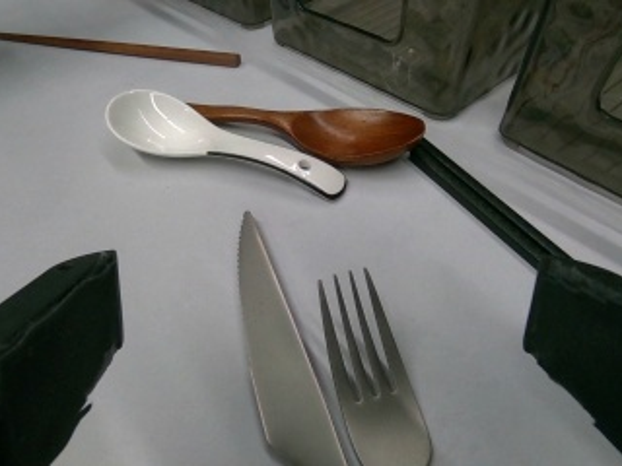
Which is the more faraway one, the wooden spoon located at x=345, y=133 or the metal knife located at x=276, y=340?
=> the wooden spoon
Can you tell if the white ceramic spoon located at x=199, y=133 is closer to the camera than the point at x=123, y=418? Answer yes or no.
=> no
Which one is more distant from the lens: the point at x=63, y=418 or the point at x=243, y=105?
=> the point at x=243, y=105
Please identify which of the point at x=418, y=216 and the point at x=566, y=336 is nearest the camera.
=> the point at x=566, y=336
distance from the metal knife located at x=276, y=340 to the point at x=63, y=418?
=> 8.6cm
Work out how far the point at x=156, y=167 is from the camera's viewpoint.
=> 21.8cm
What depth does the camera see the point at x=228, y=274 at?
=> 17.0cm
